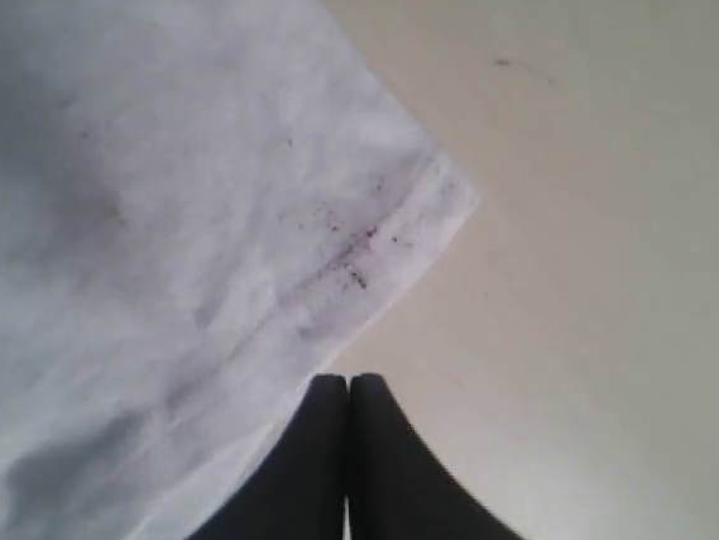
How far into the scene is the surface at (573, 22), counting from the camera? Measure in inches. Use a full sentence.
Looking through the camera, the surface at (573, 22) is about 7.8 in away.
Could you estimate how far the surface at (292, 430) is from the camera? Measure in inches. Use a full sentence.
Along the camera's viewing axis, the surface at (292, 430) is 3.7 in out.
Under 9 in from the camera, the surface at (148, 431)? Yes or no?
yes
